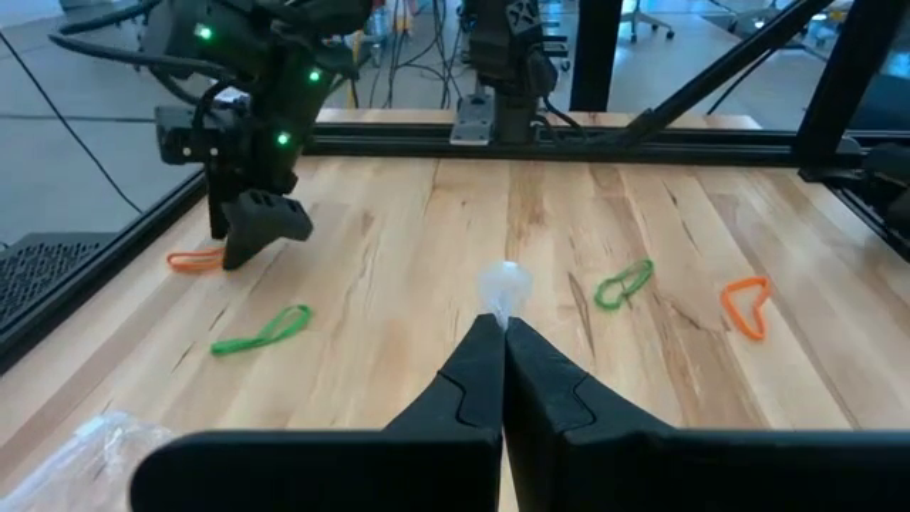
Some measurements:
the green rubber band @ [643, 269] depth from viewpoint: 41.5cm
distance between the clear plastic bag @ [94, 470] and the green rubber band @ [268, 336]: 12.9cm
